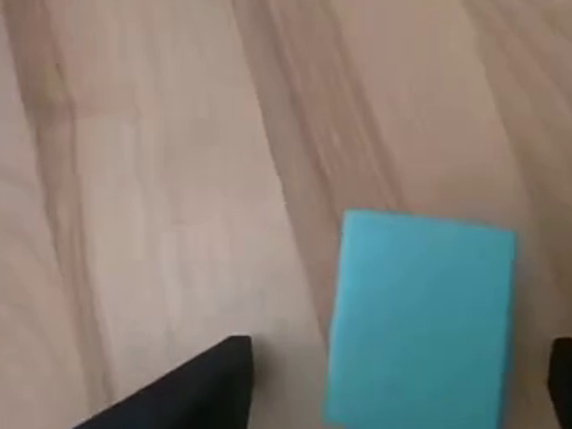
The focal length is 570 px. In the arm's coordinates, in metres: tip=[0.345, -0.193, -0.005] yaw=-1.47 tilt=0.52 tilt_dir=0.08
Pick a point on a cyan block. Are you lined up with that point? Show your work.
Cyan block: at (419, 324)
Where the gripper would land: (402, 373)
Offset right in the picture ≈ 0.002 m
Offset up in the picture ≈ 0.008 m
Picture right, in the arm's axes = (cos(yaw), sin(yaw)) = (cos(-1.47), sin(-1.47)) = (0.101, -0.995)
Picture up, in the arm's axes = (-sin(yaw), cos(yaw)) = (0.995, 0.101)
Move = offset right × picture right + offset up × picture up = 0.002 × (0.101, -0.995) + 0.008 × (0.995, 0.101) = (0.008, -0.001) m
New position = tip + move = (0.345, -0.193) + (0.008, -0.001) = (0.353, -0.194) m
Distance to move = √(0.008² + (-0.001)²) = 0.008 m
Lined up (within 0.02 m)? 0.008 < 0.02, so yes
